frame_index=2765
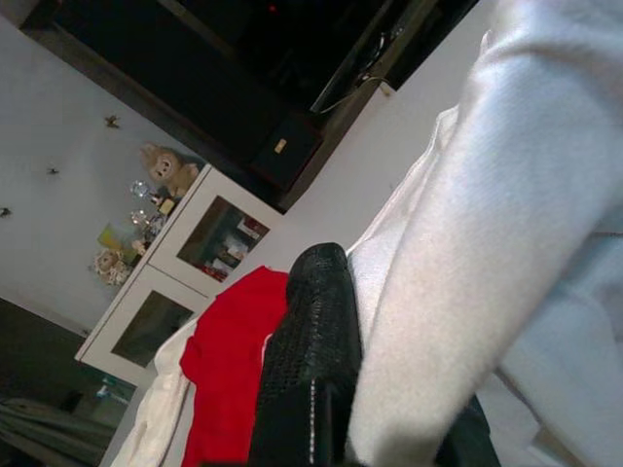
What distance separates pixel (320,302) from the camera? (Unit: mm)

68

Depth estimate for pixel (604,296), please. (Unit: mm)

88

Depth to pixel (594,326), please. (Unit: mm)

86

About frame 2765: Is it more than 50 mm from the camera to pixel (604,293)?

Yes

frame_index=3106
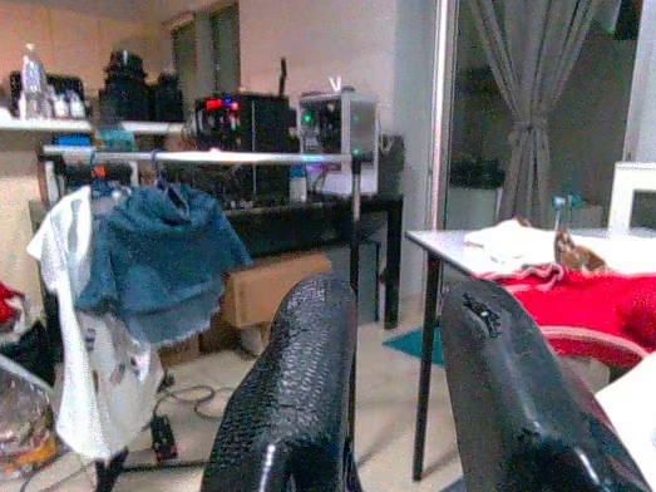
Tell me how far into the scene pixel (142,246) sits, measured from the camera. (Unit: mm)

1123

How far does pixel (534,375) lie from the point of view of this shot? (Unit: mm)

65

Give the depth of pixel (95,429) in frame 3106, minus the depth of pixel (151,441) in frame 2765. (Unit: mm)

469

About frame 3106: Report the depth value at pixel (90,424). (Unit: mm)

1104

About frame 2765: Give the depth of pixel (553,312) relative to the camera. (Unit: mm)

88

